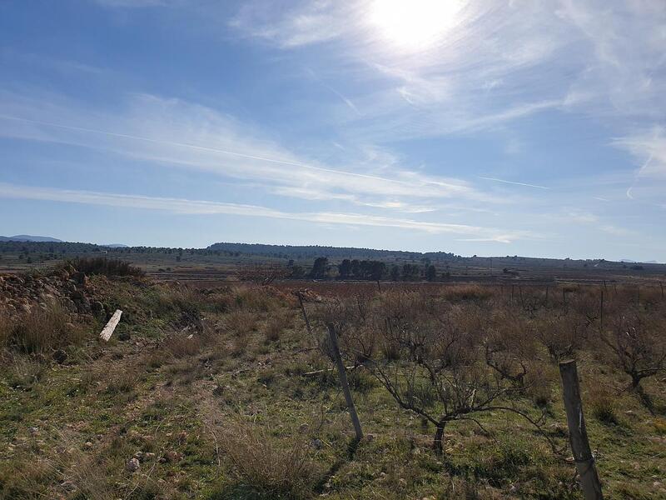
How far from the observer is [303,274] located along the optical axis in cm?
5581

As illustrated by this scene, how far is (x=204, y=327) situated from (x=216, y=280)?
2554cm

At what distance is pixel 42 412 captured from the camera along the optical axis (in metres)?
6.19

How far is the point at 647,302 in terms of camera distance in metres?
22.1

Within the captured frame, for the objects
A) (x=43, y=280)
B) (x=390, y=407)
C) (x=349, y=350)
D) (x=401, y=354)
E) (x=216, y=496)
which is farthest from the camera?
(x=43, y=280)

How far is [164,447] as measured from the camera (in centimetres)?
518

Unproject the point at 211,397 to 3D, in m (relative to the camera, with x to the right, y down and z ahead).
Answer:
(-2.03, 2.46, 7.29)

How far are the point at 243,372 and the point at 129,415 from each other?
3.03m

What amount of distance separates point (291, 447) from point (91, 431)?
278 centimetres

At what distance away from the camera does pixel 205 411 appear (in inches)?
254

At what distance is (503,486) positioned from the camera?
4.37m

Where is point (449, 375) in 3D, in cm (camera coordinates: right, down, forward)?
(228, 244, 846)

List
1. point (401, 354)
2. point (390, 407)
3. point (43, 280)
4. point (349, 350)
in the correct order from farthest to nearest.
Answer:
1. point (43, 280)
2. point (401, 354)
3. point (349, 350)
4. point (390, 407)

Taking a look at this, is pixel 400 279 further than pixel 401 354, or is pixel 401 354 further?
pixel 400 279

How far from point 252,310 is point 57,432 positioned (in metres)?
13.5

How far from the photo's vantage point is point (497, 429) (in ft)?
19.4

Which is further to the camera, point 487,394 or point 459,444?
point 487,394

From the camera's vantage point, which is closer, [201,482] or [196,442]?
[201,482]

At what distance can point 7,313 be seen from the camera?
1028 centimetres

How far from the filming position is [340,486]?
4.41 m

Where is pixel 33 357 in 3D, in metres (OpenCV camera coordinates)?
(-6.10, 2.18, 8.86)

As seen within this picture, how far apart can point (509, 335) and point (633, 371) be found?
392 cm

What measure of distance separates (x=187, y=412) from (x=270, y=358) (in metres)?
3.83
